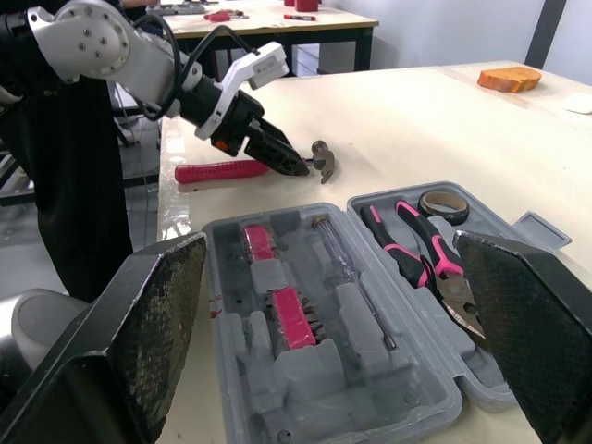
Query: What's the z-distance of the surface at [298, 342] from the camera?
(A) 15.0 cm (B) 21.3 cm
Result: B
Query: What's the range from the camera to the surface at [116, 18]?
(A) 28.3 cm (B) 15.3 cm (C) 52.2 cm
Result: A
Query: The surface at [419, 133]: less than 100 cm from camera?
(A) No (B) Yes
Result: B
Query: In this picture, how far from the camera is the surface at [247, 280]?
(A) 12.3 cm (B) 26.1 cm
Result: B
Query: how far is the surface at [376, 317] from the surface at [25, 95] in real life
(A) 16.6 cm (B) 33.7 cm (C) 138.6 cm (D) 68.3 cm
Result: B
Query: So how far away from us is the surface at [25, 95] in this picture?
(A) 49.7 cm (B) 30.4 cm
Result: B
